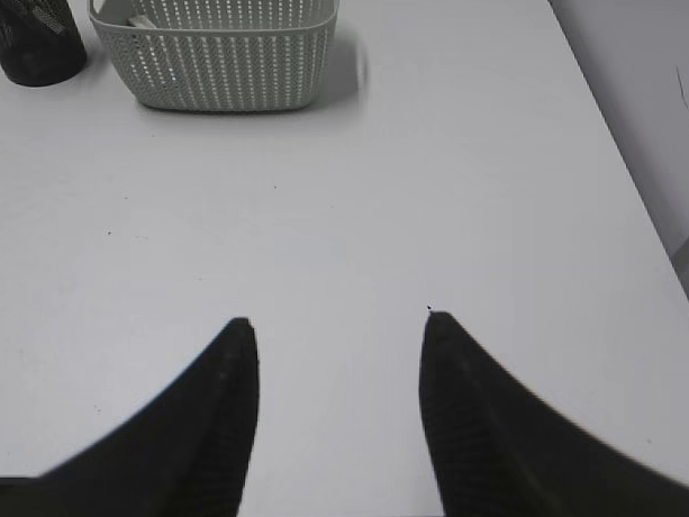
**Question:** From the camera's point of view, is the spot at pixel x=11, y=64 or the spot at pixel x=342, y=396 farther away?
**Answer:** the spot at pixel x=11, y=64

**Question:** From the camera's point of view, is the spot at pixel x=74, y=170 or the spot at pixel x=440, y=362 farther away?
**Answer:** the spot at pixel x=74, y=170

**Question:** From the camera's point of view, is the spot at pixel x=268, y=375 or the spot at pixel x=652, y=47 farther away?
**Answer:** the spot at pixel x=652, y=47

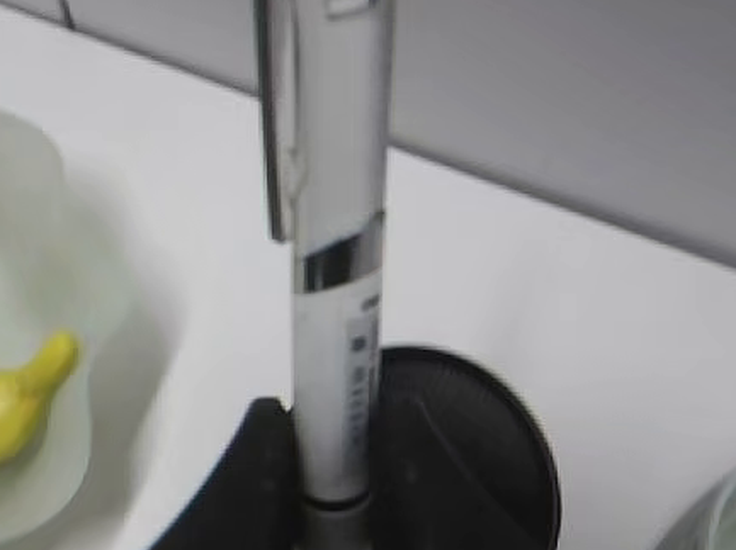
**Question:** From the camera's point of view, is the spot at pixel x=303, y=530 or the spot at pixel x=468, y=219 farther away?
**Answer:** the spot at pixel x=468, y=219

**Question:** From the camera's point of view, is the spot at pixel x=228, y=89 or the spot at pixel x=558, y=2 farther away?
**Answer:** the spot at pixel x=228, y=89

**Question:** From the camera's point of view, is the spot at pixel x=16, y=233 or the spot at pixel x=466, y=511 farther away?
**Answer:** the spot at pixel x=16, y=233

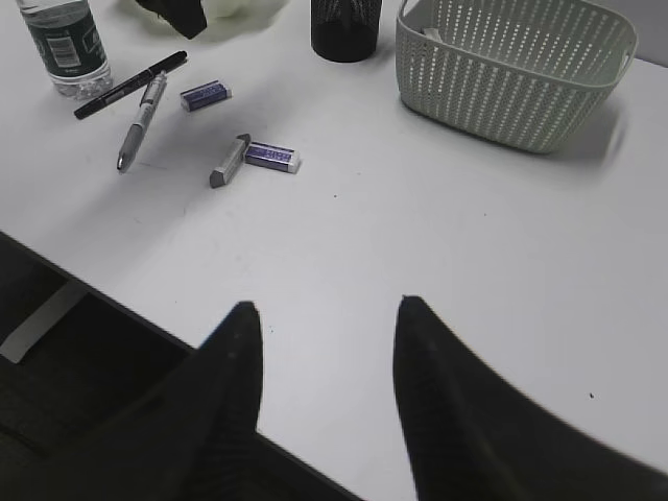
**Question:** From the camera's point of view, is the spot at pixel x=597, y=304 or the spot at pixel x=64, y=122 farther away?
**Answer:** the spot at pixel x=64, y=122

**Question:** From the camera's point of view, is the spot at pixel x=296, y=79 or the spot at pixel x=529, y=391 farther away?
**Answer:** the spot at pixel x=296, y=79

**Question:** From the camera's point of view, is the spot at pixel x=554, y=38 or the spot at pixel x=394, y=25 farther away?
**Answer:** the spot at pixel x=394, y=25

